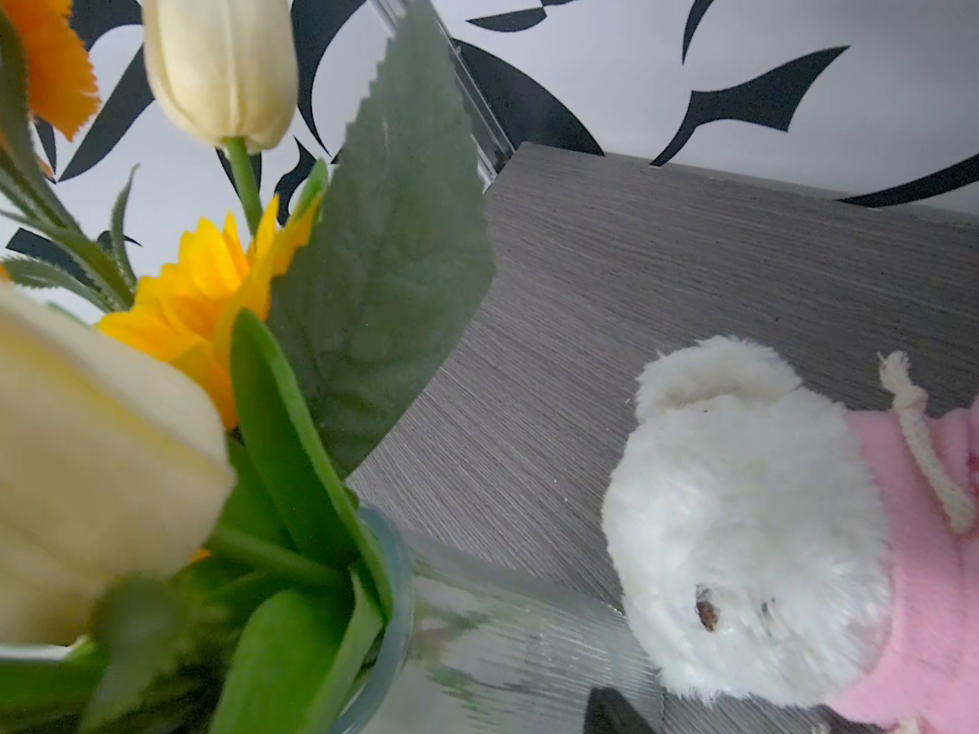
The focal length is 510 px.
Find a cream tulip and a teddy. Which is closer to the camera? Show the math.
Cream tulip: at (218, 20), depth: about 10.8 cm
Teddy: at (896, 566), depth: about 15.4 cm
Compare the depths: 10.8 < 15.4
Closer: cream tulip
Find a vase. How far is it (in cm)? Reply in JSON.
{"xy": [496, 652], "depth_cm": 16.6}
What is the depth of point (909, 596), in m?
0.15
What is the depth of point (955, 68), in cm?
22.4
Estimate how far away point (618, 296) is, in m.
0.37
